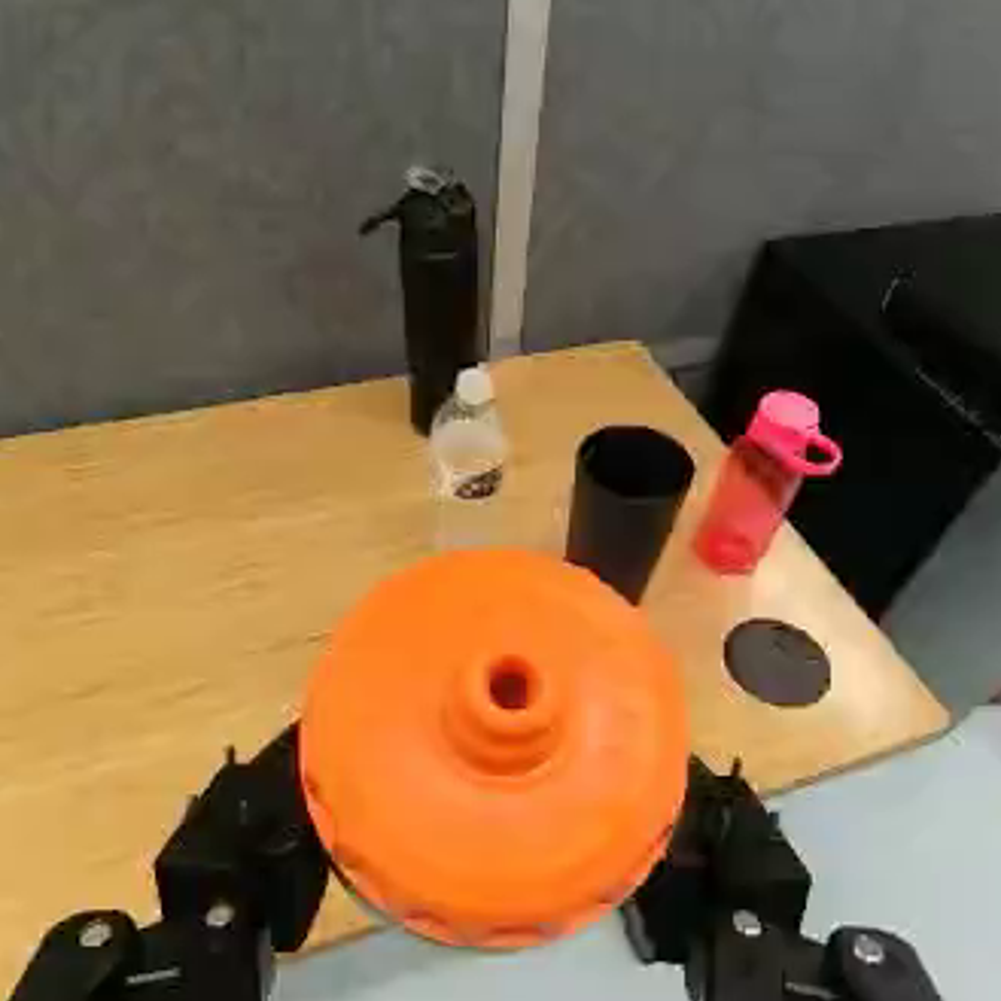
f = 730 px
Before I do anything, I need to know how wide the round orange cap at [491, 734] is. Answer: ~6.3 cm
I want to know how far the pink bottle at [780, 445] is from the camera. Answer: ~57.0 cm
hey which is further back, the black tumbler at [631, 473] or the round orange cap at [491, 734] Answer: the black tumbler
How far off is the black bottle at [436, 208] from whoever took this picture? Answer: ~60.7 cm
